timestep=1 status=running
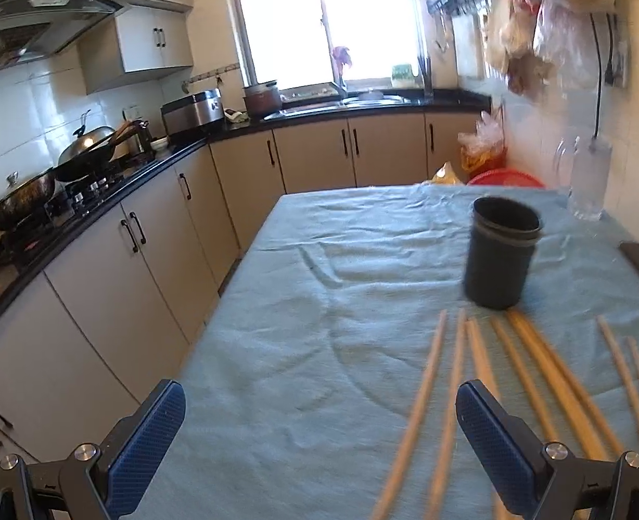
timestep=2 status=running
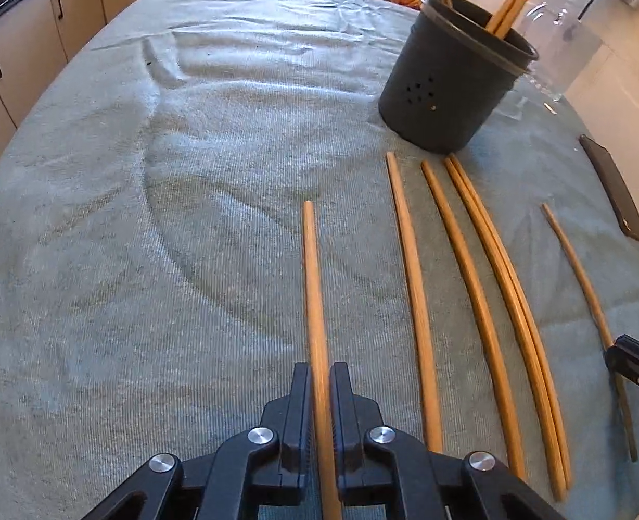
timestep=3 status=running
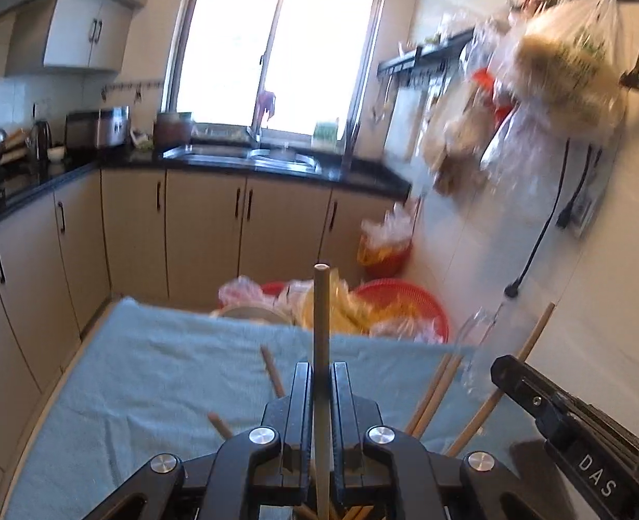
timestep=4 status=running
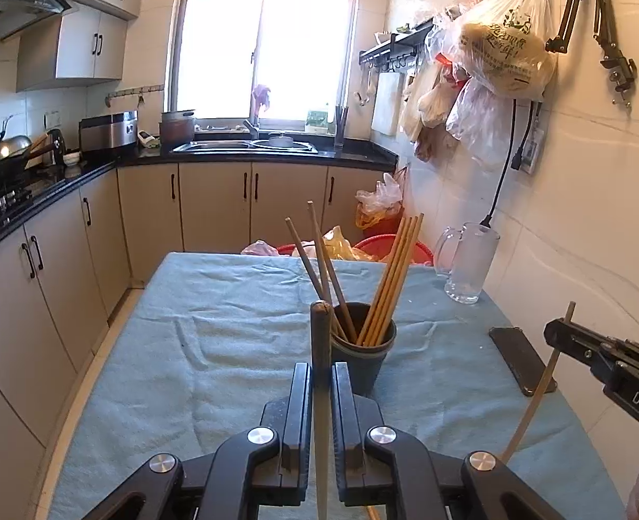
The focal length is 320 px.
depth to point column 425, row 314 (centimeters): 56
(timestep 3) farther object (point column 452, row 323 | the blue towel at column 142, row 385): point column 452, row 323
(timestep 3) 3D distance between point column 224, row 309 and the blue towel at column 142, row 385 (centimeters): 49
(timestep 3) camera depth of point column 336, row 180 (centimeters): 134
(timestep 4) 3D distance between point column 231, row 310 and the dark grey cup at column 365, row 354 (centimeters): 26
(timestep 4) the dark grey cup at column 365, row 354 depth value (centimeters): 32
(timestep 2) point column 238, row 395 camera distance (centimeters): 12
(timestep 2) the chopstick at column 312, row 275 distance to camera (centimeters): 15
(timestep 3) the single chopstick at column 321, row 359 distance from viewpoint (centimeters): 11
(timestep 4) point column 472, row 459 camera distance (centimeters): 6
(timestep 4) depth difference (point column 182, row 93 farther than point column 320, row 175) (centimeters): 26
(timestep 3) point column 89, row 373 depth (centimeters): 33
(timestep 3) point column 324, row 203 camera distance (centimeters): 137
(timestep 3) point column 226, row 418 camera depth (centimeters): 34
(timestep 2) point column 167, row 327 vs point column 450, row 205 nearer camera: point column 167, row 327
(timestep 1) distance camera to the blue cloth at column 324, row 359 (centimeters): 29
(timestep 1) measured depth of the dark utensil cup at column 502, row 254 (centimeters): 27
